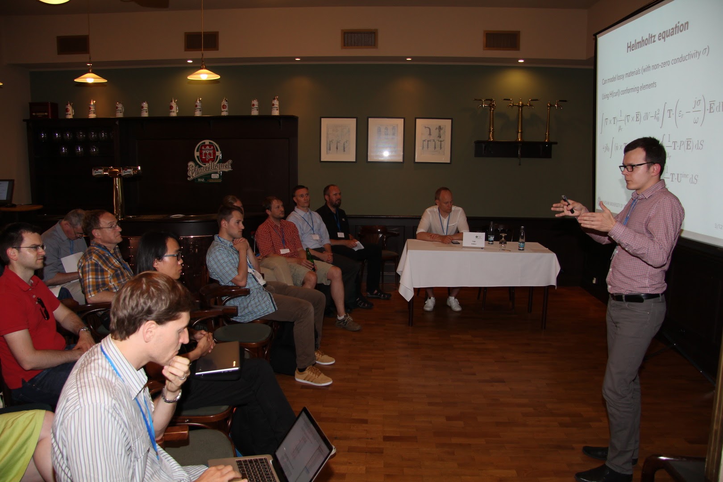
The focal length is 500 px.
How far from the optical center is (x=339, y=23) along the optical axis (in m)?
6.59

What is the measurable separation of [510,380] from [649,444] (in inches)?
41.8

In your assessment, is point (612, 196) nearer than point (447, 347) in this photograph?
Yes

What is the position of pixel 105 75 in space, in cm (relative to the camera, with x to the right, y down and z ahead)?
(-384, -248, 745)

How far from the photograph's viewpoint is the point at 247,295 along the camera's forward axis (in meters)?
3.59

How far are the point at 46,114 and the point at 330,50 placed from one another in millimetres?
4377

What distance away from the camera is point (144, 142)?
24.4ft

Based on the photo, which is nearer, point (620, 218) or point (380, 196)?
point (620, 218)

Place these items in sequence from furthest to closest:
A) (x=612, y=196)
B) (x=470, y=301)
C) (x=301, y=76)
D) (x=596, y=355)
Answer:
(x=301, y=76) > (x=470, y=301) > (x=596, y=355) > (x=612, y=196)

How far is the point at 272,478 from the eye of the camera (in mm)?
1918

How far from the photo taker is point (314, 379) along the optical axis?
369cm

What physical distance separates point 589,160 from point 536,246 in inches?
102

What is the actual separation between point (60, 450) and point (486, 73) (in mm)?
6880

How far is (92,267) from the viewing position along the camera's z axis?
3.16 meters

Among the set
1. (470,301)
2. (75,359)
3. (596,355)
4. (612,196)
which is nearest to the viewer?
(75,359)

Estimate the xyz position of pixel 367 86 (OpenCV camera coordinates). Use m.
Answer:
(0.08, -2.21, 7.07)

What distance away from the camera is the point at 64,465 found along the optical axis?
4.35 feet

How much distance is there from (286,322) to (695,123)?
3.07 meters

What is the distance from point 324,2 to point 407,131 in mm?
2022

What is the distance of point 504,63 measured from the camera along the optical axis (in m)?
6.91

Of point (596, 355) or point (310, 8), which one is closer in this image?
point (596, 355)

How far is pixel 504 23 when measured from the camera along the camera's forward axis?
6.56m

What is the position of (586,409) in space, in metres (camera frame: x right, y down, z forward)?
(1.53, 1.14, 3.37)
